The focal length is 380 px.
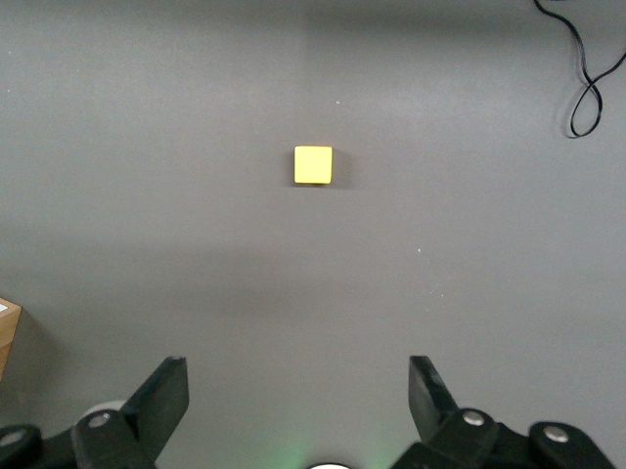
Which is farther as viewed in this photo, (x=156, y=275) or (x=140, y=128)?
(x=156, y=275)

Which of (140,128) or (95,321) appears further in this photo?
(95,321)

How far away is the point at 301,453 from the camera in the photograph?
69.5 cm

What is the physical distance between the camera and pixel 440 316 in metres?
0.62

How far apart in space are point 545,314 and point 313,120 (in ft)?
1.57

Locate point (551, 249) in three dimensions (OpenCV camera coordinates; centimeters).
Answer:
(36.4, 2.1, 58.0)

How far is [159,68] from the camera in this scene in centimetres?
55.9

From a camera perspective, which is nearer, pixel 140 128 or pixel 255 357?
pixel 140 128

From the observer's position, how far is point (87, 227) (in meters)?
0.62

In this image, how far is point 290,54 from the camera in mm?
543

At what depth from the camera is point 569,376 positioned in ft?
2.05

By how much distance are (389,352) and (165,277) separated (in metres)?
0.40

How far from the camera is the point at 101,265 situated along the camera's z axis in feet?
2.09

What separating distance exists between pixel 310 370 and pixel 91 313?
0.40m

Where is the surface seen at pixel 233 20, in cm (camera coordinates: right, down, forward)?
(-11.8, -31.0, 53.8)

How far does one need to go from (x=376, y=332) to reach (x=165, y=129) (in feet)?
1.53

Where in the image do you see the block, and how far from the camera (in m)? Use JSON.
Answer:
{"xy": [313, 164], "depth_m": 0.528}

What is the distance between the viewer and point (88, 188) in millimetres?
609
